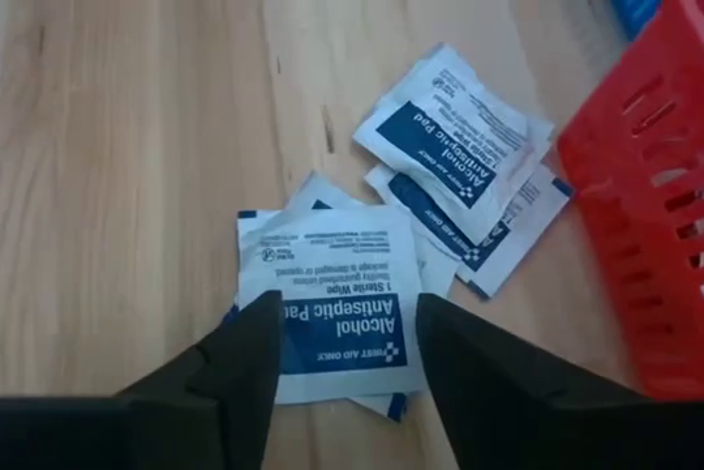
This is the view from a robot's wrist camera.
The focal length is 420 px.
Hey, is the red basket at column 643, row 137 within 17 cm of your fingertips right now? Answer in JSON.
=> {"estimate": true}
In this picture, how far from the camera is the white packet at column 443, row 132? Give it in cm. Round it. Answer in JSON.
=> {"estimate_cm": 13}
Does the white packet at column 443, row 132 lie on the left-hand or right-hand side of the gripper? Answer in JSON.
=> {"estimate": "right"}
image from the wrist: is it up or down to get on the alcohol prep pad packet at column 333, row 255
Answer in JSON.
=> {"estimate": "up"}
Please report the distance between the lens and the alcohol prep pad packet at column 333, row 255. Give it in cm. Round it. Answer in JSON.
=> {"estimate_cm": 11}
